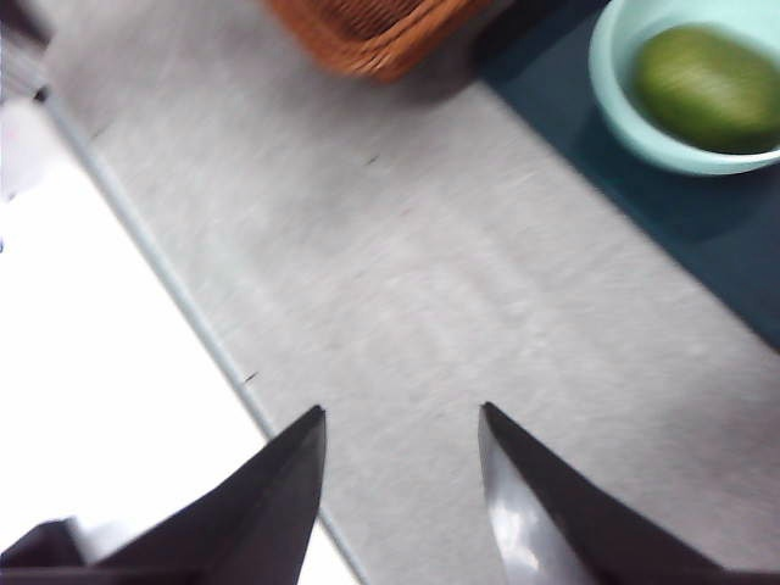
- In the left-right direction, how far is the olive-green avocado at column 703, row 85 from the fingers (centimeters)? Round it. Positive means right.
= 15
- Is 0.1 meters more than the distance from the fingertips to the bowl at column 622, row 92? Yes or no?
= No
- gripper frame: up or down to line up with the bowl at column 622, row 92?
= up
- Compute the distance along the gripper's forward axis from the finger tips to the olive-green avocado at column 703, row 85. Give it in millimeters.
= 191
